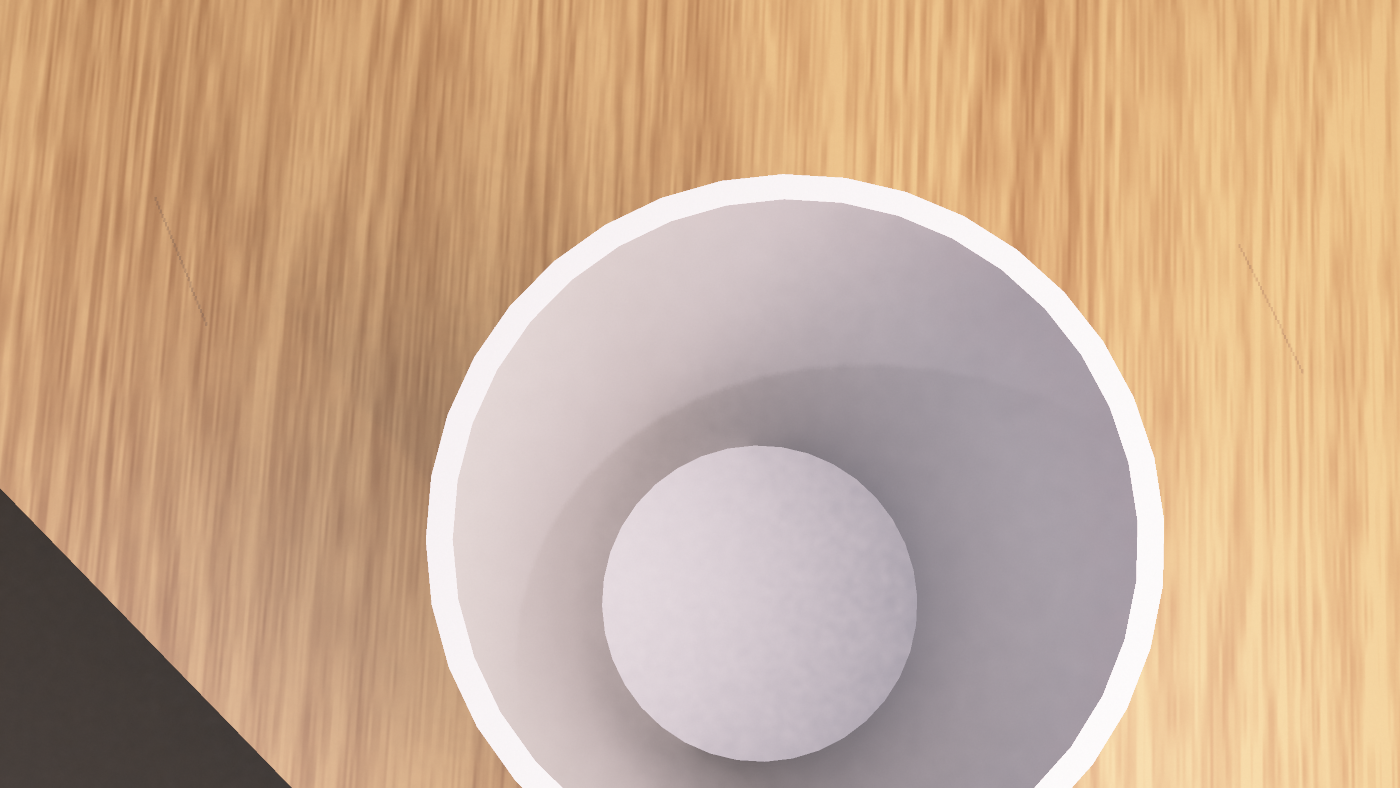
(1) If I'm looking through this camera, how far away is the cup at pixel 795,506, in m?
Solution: 0.332 meters
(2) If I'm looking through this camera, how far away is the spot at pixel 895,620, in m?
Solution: 0.329 meters
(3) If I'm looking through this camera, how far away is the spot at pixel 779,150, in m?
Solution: 0.347 meters
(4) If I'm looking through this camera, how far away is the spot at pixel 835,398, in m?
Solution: 0.301 meters
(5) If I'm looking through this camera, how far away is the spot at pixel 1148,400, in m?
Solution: 0.340 meters
